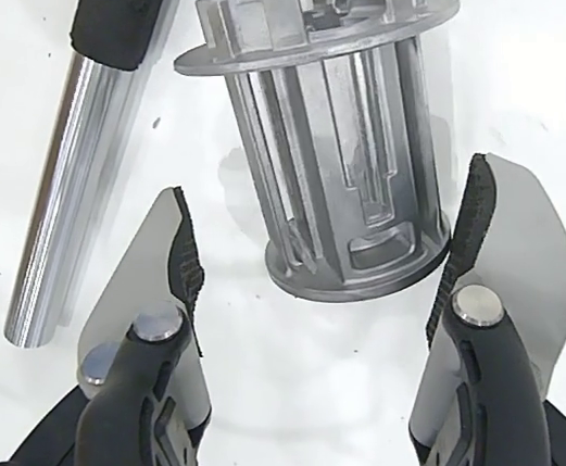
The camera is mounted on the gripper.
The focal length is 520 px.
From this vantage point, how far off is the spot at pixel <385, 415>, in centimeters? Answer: ~17.8 centimeters
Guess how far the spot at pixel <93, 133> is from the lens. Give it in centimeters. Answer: ~14.5 centimeters
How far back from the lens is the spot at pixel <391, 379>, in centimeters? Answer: ~17.2 centimeters
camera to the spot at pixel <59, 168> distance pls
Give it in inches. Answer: ~5.9 inches
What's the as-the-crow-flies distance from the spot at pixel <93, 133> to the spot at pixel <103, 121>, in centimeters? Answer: ~0.4 centimeters
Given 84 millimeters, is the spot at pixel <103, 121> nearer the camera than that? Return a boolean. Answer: false
